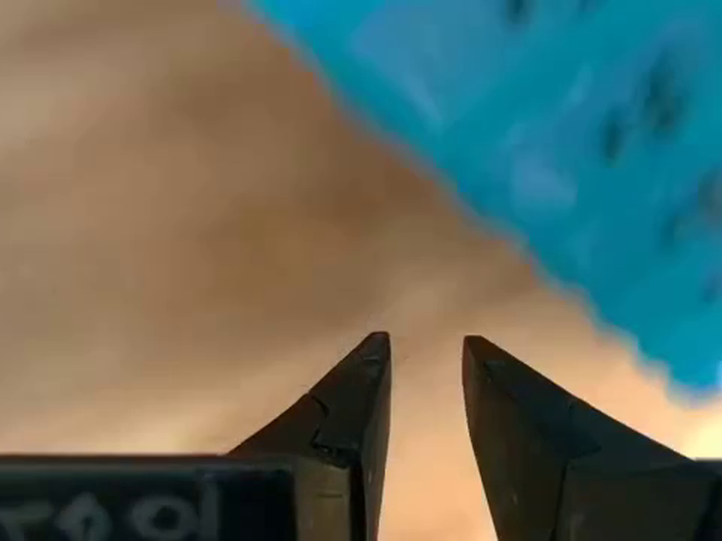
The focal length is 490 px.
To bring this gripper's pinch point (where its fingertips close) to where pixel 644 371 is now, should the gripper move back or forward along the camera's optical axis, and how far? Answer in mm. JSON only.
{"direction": "forward", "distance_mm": 73}

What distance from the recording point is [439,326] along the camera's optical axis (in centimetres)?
13.7

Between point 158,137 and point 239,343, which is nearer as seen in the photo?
point 158,137

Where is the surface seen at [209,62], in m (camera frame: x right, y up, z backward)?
(-0.029, 0.040, -0.095)

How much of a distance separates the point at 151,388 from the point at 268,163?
5.7cm

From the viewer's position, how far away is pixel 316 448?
5.9cm

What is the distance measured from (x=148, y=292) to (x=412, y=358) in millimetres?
71

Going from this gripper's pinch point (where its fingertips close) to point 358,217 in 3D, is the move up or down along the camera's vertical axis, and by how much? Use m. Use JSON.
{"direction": "up", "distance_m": 0.033}

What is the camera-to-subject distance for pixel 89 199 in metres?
0.095

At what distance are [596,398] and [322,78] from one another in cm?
14.9

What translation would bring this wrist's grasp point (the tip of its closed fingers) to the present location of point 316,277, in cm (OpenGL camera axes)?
(-2.7, 1.8, -0.9)

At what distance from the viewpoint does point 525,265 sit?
5.57 inches

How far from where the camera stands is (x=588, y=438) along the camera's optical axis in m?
0.060

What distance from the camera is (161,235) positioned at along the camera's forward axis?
0.334 feet

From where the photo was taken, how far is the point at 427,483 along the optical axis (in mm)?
156

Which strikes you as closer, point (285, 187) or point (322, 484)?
point (322, 484)

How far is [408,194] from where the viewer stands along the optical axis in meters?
0.120

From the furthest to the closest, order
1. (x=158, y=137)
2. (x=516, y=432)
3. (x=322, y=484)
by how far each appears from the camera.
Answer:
(x=158, y=137), (x=516, y=432), (x=322, y=484)

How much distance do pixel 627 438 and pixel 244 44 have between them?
9.4 centimetres

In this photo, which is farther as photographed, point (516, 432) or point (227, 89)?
point (227, 89)

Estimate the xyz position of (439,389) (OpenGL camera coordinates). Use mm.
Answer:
(24, -36, -145)

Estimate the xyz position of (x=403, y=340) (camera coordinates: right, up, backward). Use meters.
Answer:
(0.012, -0.019, -0.134)

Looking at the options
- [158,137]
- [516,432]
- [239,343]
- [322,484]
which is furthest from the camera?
[239,343]

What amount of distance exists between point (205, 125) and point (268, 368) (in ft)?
0.191

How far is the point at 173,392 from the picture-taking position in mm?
114

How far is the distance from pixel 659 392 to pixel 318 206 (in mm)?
166

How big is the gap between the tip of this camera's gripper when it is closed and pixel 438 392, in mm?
40
